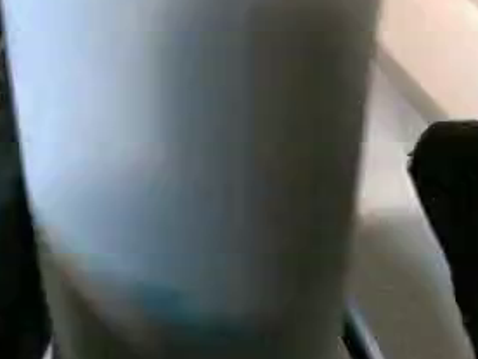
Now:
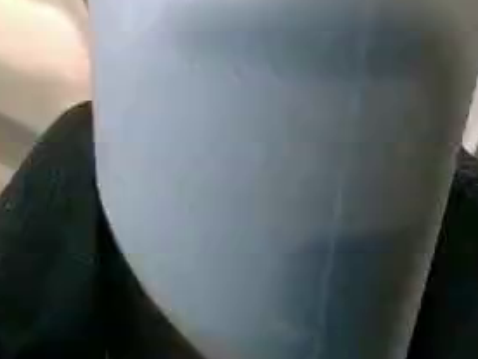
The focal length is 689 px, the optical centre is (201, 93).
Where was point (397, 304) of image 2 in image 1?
on the gripper
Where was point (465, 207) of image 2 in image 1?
on the gripper
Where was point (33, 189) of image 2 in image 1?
on the gripper
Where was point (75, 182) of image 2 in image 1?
on the gripper
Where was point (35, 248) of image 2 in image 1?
on the gripper
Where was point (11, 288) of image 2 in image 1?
on the gripper
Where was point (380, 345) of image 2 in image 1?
on the gripper
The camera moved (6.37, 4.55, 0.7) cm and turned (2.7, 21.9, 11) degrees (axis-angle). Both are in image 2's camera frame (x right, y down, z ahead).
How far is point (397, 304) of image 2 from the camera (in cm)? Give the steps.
Same point in image 1: it moves with the camera, so can't triangulate
Estimated depth ≈ 7.2 cm
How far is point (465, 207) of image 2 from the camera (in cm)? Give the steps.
Same point in image 1: it moves with the camera, so can't triangulate
Estimated depth ≈ 7.8 cm
